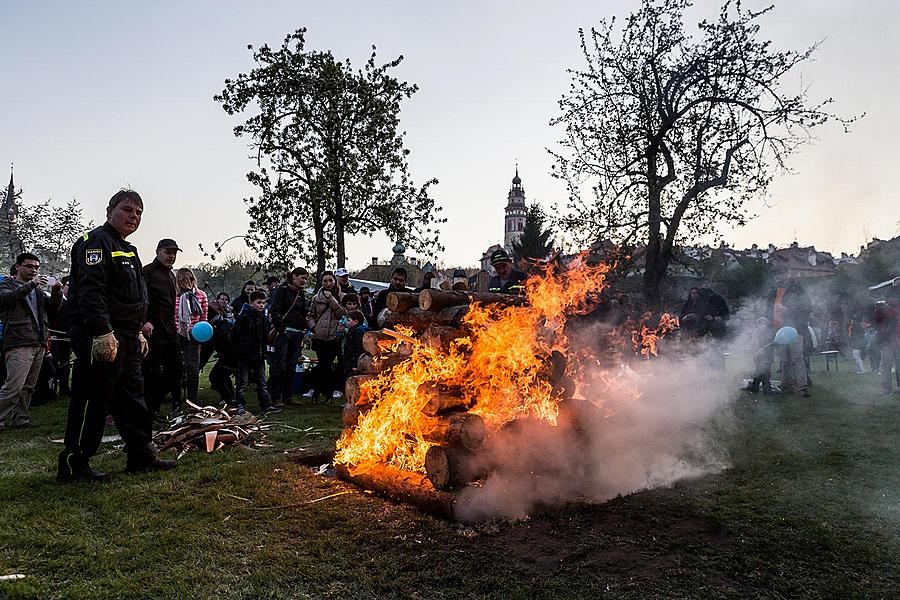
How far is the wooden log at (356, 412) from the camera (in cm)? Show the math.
Edges: (343, 406), (371, 406)
Real span ~ 28.5 cm
Apparent span = 371 - 343 = 28 px
Focal length ~ 550 px
Distance = focal length * real span / apparent span = 550 * 28.5 / 28 = 559.8 cm
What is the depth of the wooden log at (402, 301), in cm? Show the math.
Edges: (386, 302), (418, 302)
Real span ~ 31.1 cm
Apparent span = 418 - 386 = 32 px
Distance = focal length * real span / apparent span = 550 * 31.1 / 32 = 534.5 cm
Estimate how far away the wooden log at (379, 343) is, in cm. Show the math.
Edges: (362, 343), (393, 343)
Real span ~ 32.2 cm
Apparent span = 393 - 362 = 31 px
Distance = focal length * real span / apparent span = 550 * 32.2 / 31 = 571.3 cm
